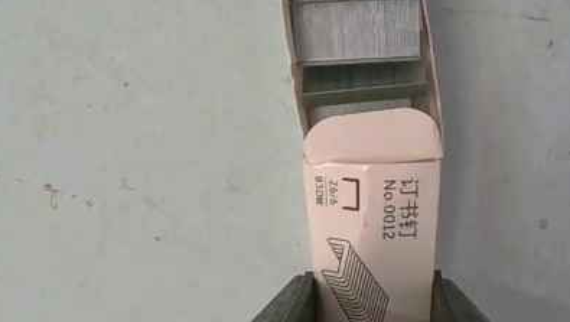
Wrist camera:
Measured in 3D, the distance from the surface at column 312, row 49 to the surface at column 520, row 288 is 0.08 m.
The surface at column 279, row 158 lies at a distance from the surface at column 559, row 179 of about 0.07 m.
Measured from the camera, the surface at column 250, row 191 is 0.15 m away.
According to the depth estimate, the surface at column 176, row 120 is 0.15 m from the camera.
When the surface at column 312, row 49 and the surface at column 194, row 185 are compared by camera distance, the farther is the surface at column 194, row 185.
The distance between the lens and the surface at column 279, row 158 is 0.15 m.
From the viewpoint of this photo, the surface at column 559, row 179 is 0.14 m away.
